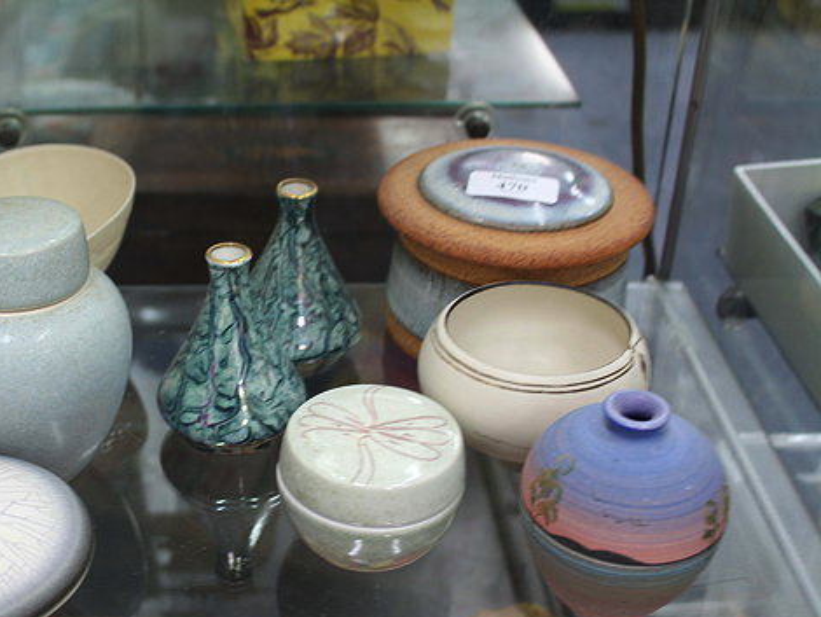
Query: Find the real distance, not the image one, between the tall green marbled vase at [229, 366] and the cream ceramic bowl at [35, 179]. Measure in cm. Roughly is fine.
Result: 24 cm
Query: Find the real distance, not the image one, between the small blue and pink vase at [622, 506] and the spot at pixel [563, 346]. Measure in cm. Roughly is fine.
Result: 19 cm
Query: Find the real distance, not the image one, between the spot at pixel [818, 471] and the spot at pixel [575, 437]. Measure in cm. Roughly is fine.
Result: 28 cm
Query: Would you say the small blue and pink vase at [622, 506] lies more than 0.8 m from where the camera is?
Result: yep
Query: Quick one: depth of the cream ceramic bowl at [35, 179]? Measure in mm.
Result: 1250 mm
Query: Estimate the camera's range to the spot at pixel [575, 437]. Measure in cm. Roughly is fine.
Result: 99 cm
